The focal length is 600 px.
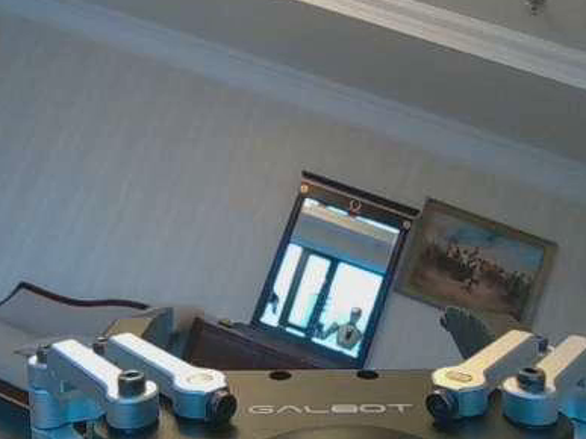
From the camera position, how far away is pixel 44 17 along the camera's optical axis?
3.937m

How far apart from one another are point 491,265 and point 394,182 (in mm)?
778

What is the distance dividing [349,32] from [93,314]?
2.153m

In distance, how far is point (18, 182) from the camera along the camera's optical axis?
3.791 meters

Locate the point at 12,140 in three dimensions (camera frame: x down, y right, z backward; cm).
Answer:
(-52.1, -183.8, -383.5)

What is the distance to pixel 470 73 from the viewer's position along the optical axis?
3.080 metres

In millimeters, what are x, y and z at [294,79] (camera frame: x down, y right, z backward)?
(-911, 8, -3836)

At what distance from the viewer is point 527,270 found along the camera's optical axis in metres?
3.698

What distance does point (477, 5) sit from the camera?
2.703m

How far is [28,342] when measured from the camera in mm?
3105

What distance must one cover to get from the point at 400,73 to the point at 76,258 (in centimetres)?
225.6

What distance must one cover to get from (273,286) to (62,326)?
1251 mm

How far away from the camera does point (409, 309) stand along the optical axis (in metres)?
3.688

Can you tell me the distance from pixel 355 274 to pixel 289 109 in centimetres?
112.1

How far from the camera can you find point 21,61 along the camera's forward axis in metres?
3.908

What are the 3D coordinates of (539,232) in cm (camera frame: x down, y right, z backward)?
(7.6, 150.8, -369.0)

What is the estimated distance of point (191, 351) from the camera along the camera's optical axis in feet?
10.014

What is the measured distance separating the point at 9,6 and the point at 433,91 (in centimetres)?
290.1
